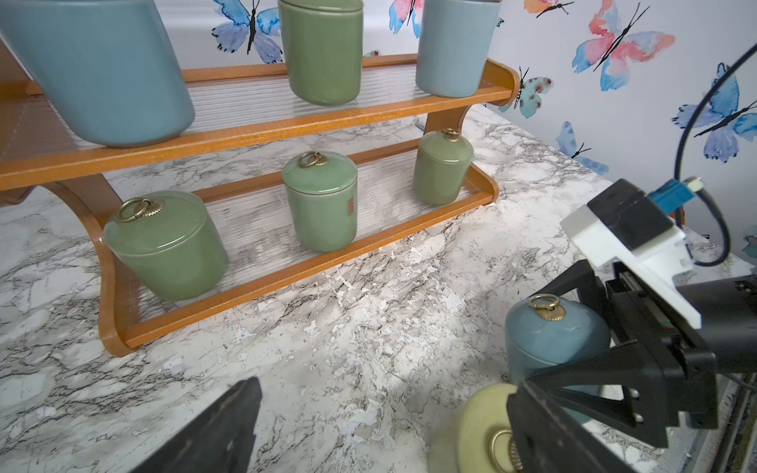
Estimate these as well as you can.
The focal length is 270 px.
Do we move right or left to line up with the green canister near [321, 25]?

Left.

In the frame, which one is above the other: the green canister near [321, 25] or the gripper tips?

The green canister near [321, 25].

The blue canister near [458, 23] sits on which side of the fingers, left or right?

Right.

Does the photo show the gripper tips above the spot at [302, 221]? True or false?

False.

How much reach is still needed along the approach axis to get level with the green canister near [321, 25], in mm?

Approx. 208 mm.

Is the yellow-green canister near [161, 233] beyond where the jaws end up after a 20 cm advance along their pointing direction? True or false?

False.

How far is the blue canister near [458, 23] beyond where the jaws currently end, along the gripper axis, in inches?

Approx. 10.5 in.

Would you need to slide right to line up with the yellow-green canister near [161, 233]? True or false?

False.

